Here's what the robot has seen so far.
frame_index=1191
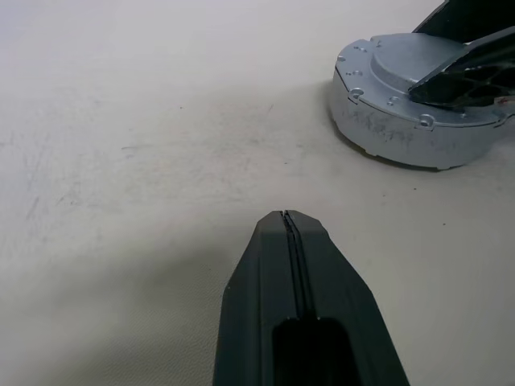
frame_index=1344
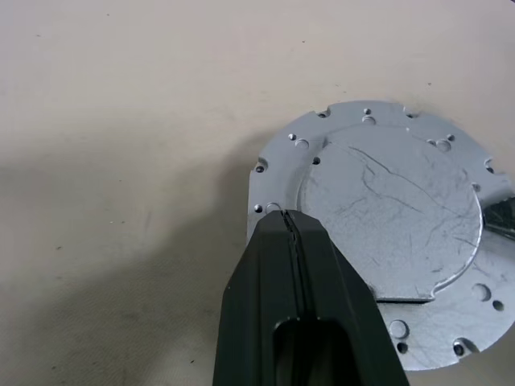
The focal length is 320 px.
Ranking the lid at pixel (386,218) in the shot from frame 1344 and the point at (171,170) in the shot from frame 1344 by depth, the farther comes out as the point at (171,170) in the shot from frame 1344.
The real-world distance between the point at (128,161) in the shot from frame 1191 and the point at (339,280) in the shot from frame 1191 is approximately 13.4 centimetres.
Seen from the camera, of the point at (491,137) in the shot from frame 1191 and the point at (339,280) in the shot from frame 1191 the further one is the point at (491,137) in the shot from frame 1191.
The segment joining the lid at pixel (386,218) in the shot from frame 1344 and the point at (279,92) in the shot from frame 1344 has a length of 10.4 centimetres.
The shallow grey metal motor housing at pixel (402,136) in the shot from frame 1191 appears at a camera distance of 14.4 centimetres.
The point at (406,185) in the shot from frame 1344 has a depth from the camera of 10.1 centimetres.
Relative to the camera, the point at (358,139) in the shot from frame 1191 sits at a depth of 15.8 centimetres.
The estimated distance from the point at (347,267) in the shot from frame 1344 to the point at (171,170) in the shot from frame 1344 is 8.8 centimetres.
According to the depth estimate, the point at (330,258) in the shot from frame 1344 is 6.7 centimetres from the camera.
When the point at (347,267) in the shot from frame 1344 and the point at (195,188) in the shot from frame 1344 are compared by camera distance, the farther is the point at (195,188) in the shot from frame 1344.
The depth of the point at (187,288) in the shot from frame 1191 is 11.5 centimetres.
